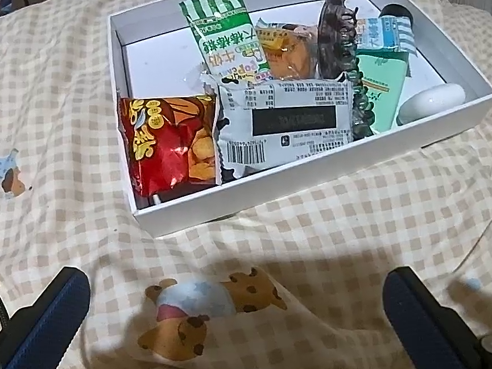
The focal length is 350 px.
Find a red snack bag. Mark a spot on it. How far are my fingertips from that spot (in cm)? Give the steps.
Where the fingertips would meet: at (235, 258), depth: about 13.1 cm
Red snack bag: at (166, 132), depth: about 18.8 cm
Ahead = object depth - fingertip depth = 18.8 - 13.1 = 5.7 cm
Right of the fingertips: about -3.8 cm
Down from the fingertips: about -5.3 cm
Distance = sqrt(ahead^2 + right^2 + down^2) = sqrt(5.7^2 + (-3.8)^2 + (-5.3)^2) = 8.7 cm
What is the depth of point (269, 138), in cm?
18.4
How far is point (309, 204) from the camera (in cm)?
20.6
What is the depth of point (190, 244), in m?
0.198
